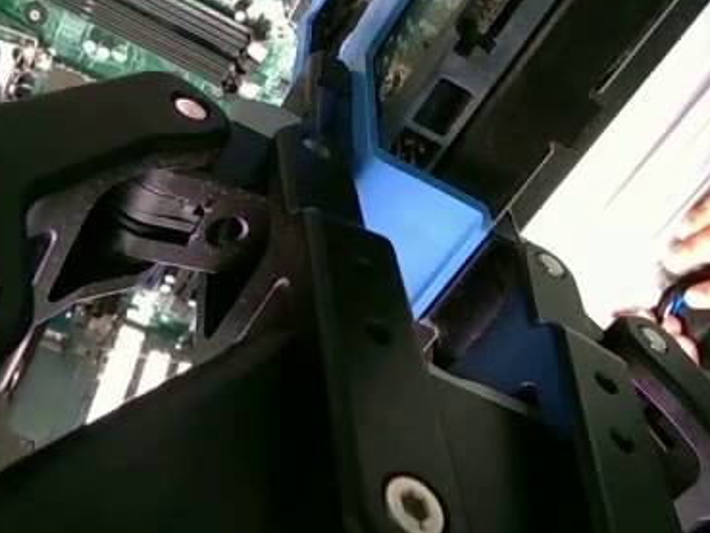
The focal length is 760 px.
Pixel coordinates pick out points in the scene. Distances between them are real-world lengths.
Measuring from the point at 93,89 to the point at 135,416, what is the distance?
0.167ft

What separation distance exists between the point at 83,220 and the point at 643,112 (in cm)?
39.0

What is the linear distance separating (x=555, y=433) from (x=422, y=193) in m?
0.048

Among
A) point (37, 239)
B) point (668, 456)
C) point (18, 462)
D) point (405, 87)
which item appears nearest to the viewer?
point (18, 462)

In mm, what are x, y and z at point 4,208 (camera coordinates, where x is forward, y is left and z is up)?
(77, 36, 6)

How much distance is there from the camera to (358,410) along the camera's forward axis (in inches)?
2.90

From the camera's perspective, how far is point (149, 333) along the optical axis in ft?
1.603

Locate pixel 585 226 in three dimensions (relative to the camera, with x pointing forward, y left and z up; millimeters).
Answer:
(467, -141, 25)

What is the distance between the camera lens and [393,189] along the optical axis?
0.417 ft

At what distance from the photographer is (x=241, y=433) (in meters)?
0.074

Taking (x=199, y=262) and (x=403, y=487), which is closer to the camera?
(x=403, y=487)

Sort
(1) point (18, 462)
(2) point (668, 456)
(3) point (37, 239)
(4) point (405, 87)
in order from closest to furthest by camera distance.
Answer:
(1) point (18, 462), (3) point (37, 239), (2) point (668, 456), (4) point (405, 87)

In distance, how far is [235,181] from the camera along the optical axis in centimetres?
11.4

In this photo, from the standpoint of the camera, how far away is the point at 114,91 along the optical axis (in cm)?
10.3

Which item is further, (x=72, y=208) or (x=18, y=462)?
(x=72, y=208)

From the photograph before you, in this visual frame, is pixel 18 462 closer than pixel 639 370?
Yes

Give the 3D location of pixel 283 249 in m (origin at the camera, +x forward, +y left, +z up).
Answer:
(0.100, 0.009, 0.002)

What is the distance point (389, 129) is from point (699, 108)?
34.5 cm

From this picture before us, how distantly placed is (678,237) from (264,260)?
41.7cm

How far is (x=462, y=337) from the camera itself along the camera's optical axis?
0.131 m

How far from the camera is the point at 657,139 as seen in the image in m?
0.433

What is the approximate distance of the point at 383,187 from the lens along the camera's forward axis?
127 mm

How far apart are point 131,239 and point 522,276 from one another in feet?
0.201
